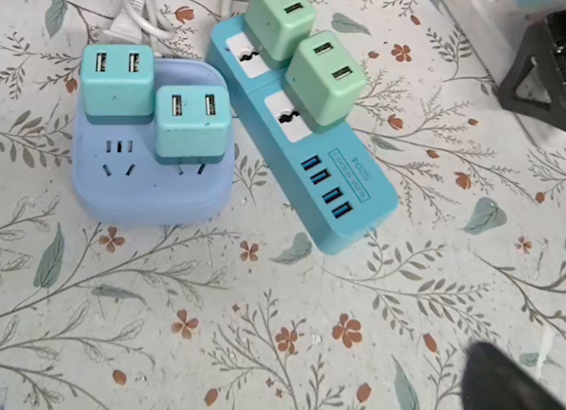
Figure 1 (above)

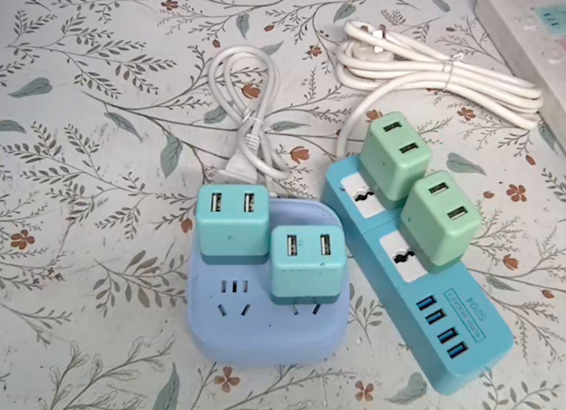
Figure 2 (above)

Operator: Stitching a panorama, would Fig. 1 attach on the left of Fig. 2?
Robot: No.
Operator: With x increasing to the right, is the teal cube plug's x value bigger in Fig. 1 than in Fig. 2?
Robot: No.
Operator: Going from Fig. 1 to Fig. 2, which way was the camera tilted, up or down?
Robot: Up.
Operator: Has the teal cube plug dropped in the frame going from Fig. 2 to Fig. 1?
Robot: No.
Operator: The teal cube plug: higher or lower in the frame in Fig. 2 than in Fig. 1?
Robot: Lower.
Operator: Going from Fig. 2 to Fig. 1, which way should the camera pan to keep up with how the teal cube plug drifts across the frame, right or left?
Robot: Left.
